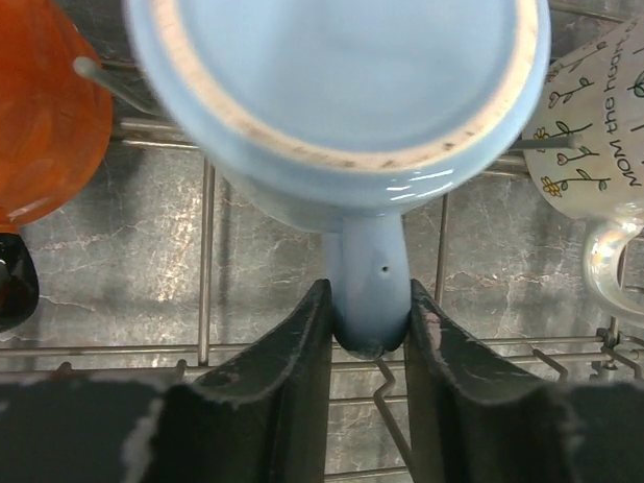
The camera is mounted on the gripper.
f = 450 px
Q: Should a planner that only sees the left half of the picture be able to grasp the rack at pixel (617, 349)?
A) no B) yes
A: A
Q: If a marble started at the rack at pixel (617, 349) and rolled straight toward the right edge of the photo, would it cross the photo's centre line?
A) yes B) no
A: B
